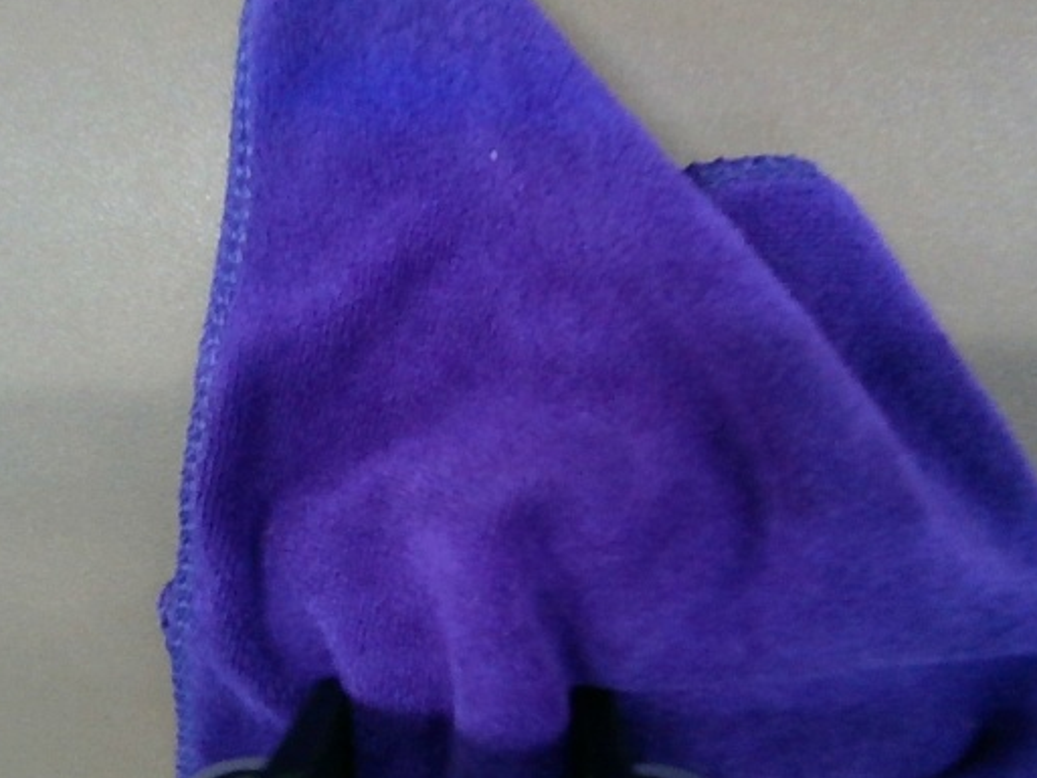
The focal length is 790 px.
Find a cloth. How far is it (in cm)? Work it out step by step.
Pixel: (573, 459)
Opposite edges: (189, 438), (1011, 438)
Span in pixels = 1011 - 189 = 822 px
Real span ≈ 14.3 cm
Depth = focal length · real span / span in pixels = 790 · 14.3 / 822 = 13.7 cm
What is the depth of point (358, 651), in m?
0.136
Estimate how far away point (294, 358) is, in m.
0.135
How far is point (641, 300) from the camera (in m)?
0.129
